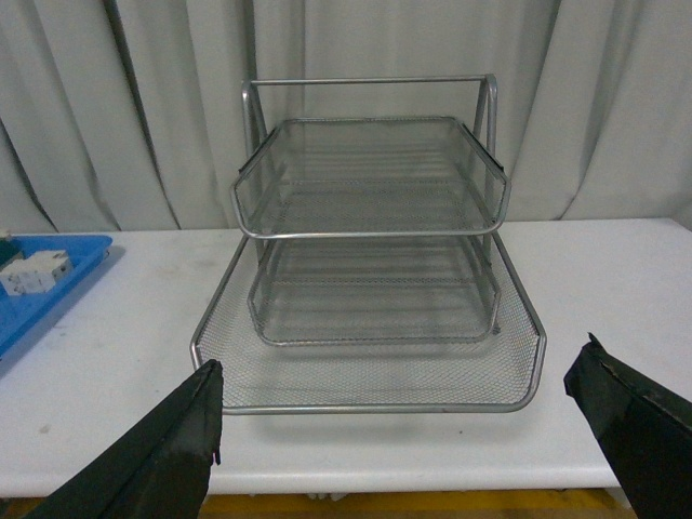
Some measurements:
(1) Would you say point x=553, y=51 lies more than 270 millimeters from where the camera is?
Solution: Yep
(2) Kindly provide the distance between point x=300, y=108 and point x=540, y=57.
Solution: roughly 359 millimeters
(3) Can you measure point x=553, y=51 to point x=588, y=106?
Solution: About 100 millimeters, straight-line.
